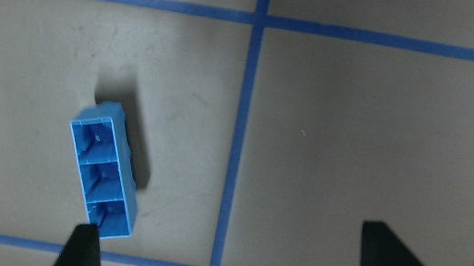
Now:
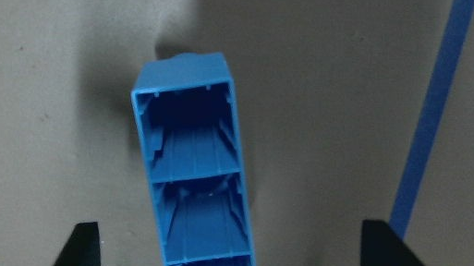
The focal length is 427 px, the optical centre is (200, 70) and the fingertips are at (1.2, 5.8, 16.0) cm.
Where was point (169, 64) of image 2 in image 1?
[95, 108]
